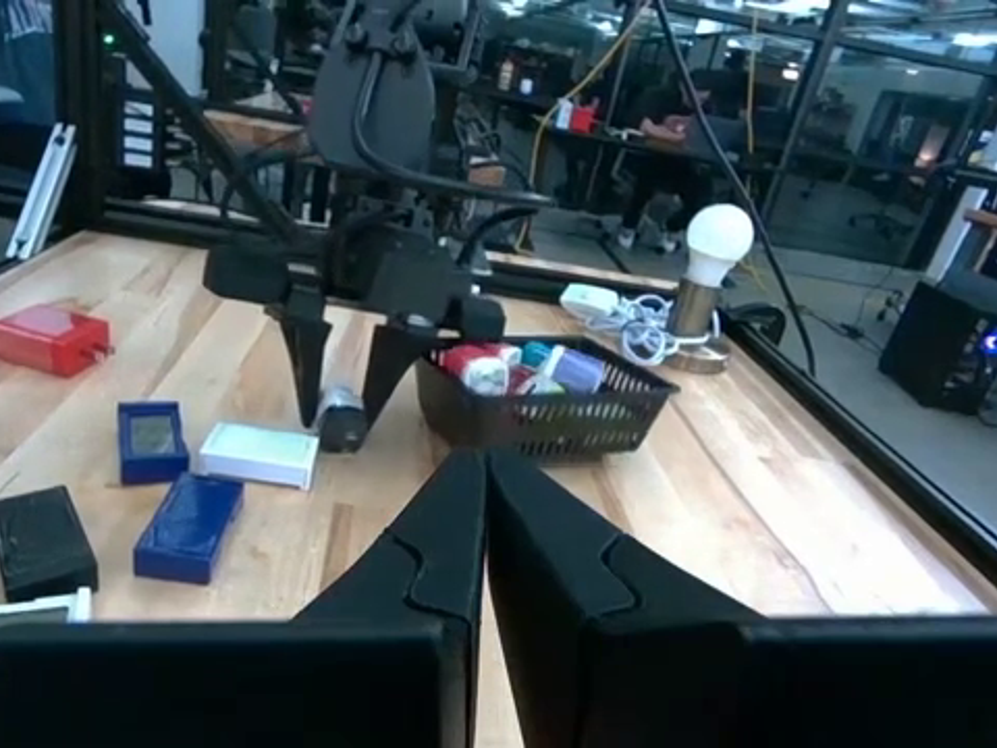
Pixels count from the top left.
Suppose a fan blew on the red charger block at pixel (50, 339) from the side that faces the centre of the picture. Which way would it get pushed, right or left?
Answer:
left
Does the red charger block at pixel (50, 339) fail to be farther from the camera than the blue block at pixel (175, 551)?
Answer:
no
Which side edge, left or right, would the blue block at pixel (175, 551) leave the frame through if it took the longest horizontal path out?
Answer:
right
